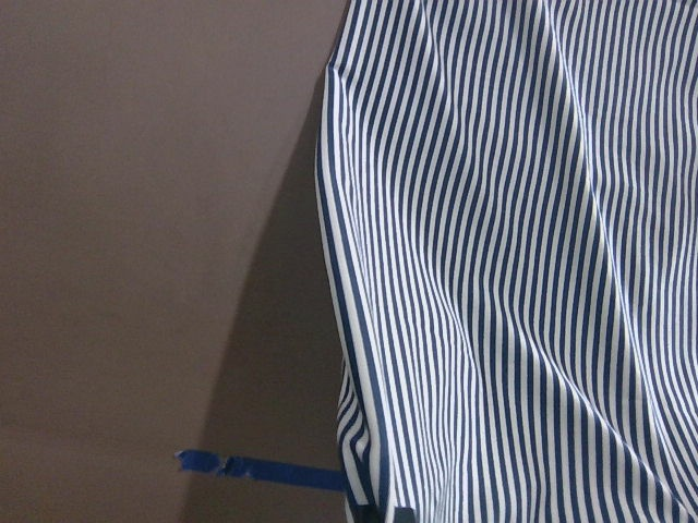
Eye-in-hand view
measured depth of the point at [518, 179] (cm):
32.0
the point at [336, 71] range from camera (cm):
28.8
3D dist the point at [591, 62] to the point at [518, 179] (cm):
10.5
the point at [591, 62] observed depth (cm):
34.5
